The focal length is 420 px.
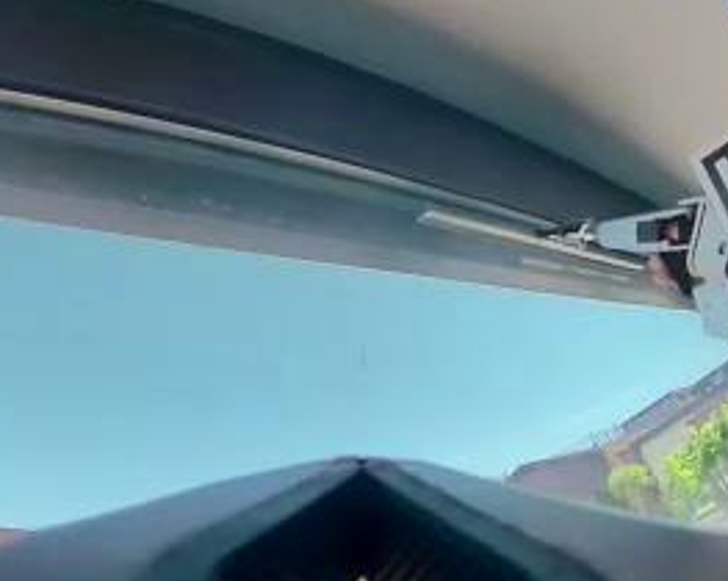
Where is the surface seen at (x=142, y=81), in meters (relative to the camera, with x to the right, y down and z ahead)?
(-0.168, -0.156, 0.269)

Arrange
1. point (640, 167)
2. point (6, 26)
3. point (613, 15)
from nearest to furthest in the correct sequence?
point (6, 26)
point (613, 15)
point (640, 167)

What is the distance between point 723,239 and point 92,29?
19.01 inches

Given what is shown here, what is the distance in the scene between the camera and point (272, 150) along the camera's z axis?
1.091 ft

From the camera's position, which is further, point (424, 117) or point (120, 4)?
point (424, 117)

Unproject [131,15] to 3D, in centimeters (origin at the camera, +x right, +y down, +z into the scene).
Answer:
(-17.9, -20.9, 25.5)

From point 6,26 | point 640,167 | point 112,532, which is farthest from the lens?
point 640,167

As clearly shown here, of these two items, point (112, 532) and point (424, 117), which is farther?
point (424, 117)

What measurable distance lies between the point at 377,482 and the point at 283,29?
0.343 m

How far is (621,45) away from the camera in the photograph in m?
0.378

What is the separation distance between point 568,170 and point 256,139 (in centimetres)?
41.4

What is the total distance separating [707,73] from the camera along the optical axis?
42.9 centimetres

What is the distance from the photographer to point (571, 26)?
1.153ft

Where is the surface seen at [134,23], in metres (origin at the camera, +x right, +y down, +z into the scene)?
(-0.177, -0.202, 0.257)

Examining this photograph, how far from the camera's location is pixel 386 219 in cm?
44.9

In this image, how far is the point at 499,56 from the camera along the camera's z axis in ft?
1.205

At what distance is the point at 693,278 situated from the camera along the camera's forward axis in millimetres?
278

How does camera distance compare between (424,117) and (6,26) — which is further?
(424,117)

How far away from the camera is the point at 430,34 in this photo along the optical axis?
335mm

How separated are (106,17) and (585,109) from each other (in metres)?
0.508

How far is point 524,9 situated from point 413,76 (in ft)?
0.413

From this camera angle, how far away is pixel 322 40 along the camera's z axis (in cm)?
32.0

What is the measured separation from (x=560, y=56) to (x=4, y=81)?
506 mm
